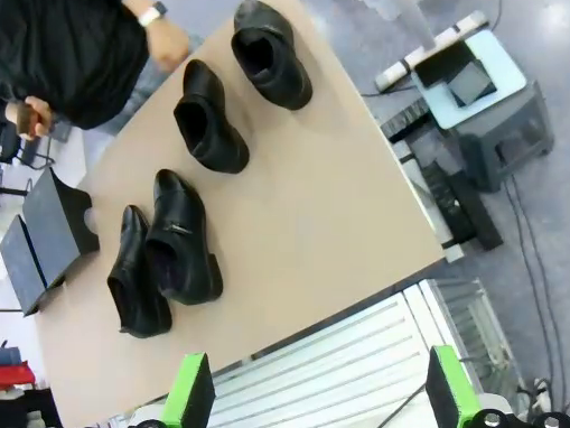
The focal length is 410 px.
1. If I'm looking through this camera, how far away is point (140, 403) (inches)? Round it. Say it as you would aloud.
thirty-one inches
2. What's the distance to point (77, 235) from the camera position (inches)? Round it. Say it as you would aloud.
thirty-four inches
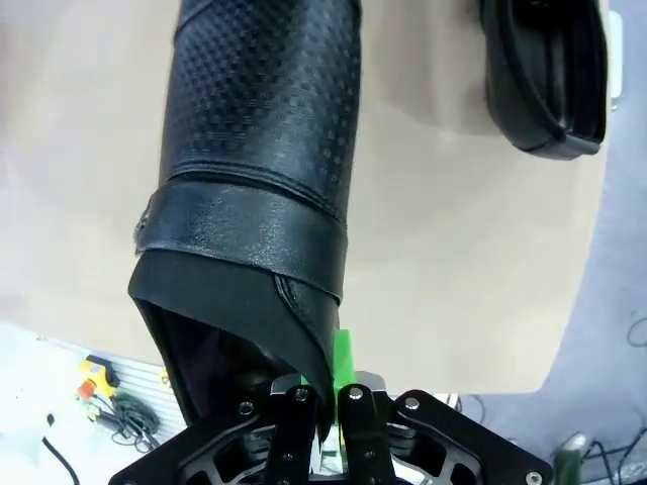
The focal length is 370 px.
3. If I'm looking through this camera, how far away is point (442, 26) (inches)? Round it. Say it as you would aloud.
nine inches
4. What's the distance to point (259, 186) from the camera position (inches)? Round it. Say it as you would aloud.
four inches
